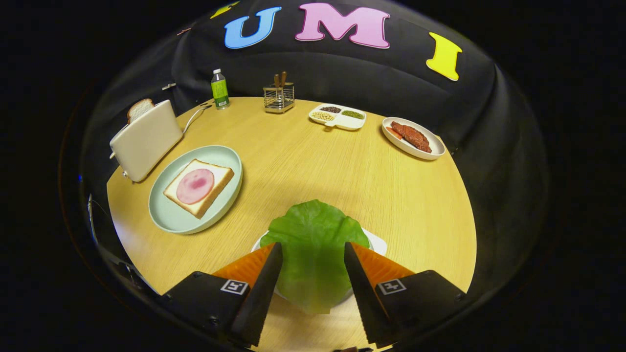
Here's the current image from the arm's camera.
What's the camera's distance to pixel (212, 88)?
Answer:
416 mm
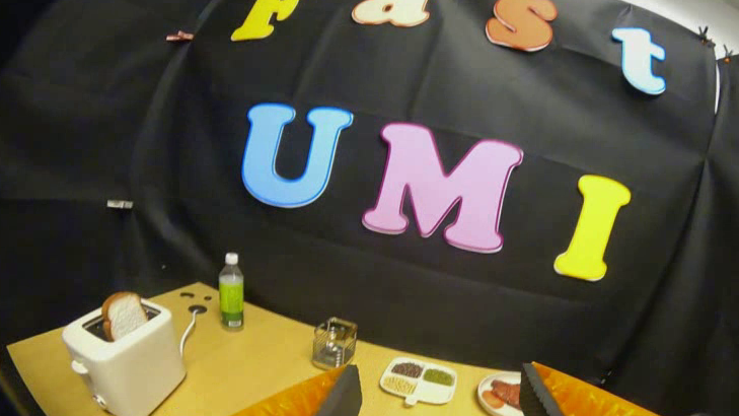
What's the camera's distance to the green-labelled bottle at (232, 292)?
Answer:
730 mm
